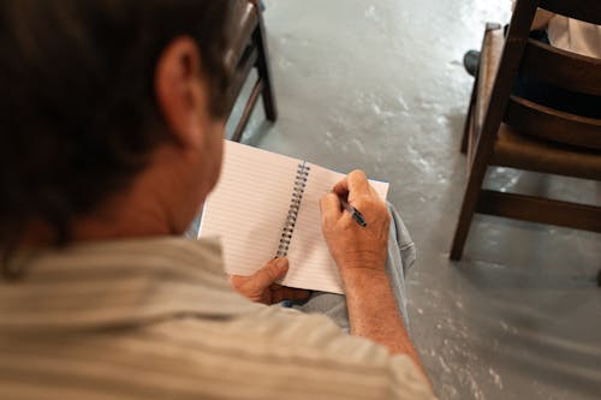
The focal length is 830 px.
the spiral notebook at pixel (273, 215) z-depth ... 4.3ft
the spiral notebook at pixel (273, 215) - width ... 0.9ft
